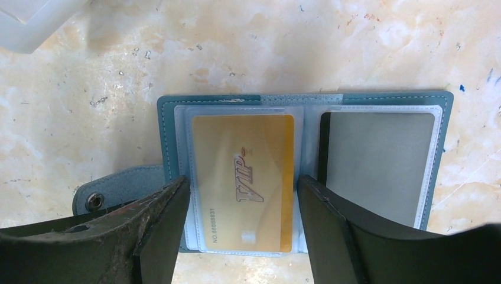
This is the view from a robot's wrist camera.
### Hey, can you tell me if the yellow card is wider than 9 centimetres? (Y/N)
N.

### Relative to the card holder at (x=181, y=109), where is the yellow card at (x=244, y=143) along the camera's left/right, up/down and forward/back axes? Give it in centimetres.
Right 3.4 centimetres, down 1.9 centimetres and forward 0.0 centimetres.

